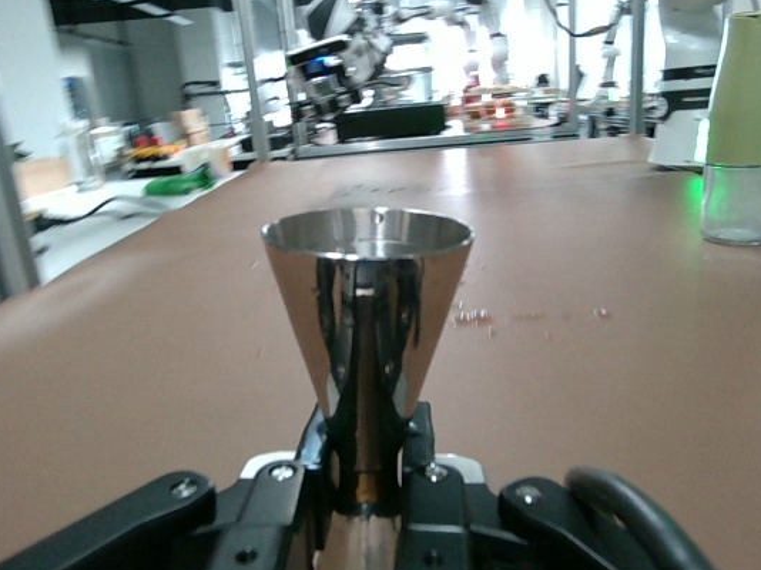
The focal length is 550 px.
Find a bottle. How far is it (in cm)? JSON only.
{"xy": [741, 173], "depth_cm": 56.5}
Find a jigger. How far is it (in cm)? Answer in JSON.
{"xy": [365, 275], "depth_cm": 11.0}
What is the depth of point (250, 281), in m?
0.592
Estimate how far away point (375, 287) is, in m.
0.111
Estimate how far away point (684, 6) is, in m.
0.931
